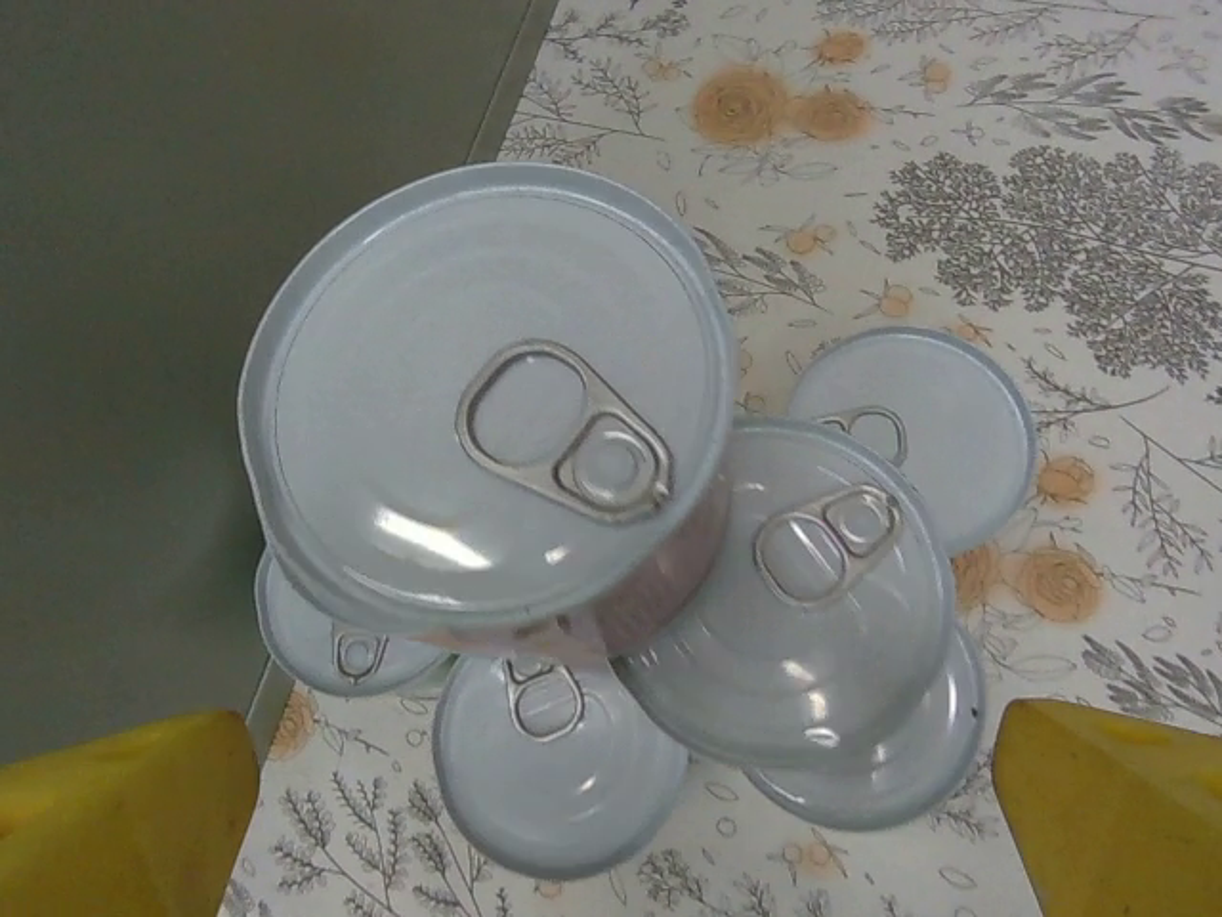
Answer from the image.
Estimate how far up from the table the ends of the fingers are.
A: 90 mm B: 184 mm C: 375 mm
B

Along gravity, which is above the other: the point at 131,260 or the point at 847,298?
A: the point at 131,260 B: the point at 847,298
A

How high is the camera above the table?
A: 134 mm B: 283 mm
B

